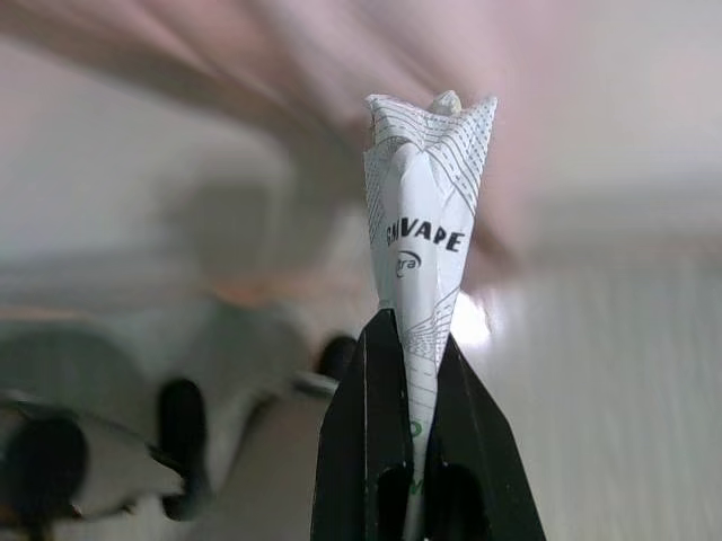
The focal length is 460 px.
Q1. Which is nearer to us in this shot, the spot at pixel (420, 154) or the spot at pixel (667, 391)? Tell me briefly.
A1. The spot at pixel (420, 154).

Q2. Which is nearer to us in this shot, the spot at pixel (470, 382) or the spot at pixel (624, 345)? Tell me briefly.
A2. The spot at pixel (470, 382).

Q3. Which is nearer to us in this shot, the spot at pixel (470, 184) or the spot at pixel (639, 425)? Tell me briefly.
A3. The spot at pixel (470, 184).

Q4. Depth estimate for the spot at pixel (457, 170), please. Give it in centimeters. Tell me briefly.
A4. I'd estimate 9.1 centimeters.

